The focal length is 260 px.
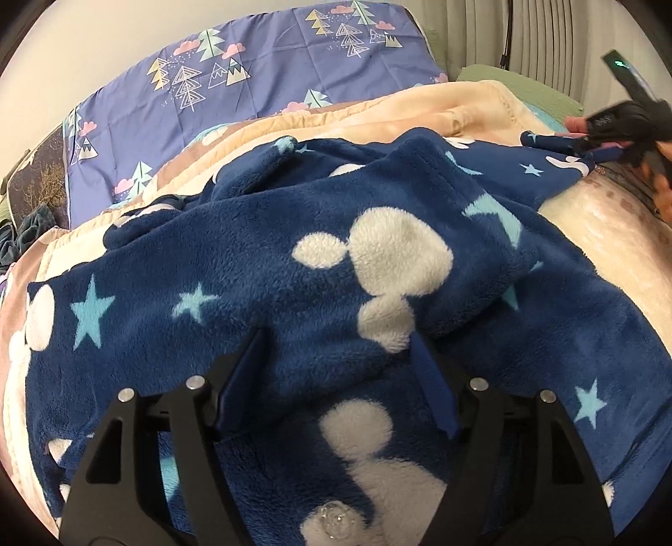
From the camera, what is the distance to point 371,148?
218mm

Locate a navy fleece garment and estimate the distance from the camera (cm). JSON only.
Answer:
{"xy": [336, 269], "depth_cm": 11.9}

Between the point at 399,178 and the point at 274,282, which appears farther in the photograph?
the point at 399,178

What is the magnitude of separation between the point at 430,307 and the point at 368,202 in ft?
0.223

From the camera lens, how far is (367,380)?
3.87 inches

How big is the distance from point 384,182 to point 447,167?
43 millimetres

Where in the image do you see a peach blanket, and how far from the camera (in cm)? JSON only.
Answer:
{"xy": [461, 105], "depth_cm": 41.4}

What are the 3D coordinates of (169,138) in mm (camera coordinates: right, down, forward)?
(-516, -400, 603)

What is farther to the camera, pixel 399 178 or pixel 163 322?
pixel 399 178

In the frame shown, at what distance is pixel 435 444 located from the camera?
76 millimetres

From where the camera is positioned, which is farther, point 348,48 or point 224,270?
point 348,48

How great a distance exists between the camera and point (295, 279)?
0.114m

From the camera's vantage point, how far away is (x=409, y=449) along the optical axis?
77mm

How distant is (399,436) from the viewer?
8.1cm

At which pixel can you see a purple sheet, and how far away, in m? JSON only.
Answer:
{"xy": [252, 83], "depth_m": 0.636}

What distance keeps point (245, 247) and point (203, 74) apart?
84.3 centimetres

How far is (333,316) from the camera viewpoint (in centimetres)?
10.9

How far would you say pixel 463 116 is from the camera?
39.2cm

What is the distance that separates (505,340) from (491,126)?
51.7 centimetres

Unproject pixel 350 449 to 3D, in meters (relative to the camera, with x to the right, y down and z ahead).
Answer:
(0.005, 0.068, 0.079)

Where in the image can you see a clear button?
(333, 523)
